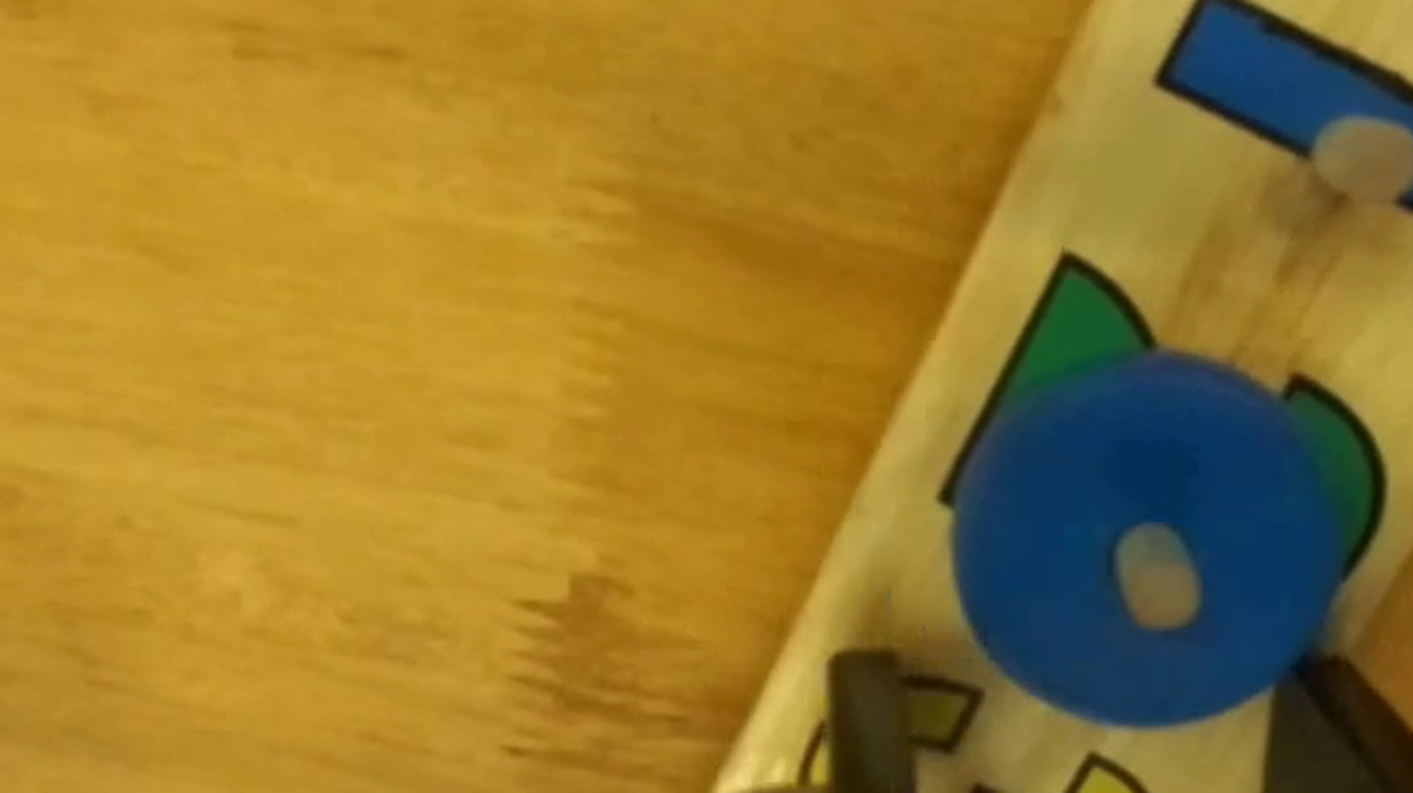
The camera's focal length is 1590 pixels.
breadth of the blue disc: 0.037 metres.
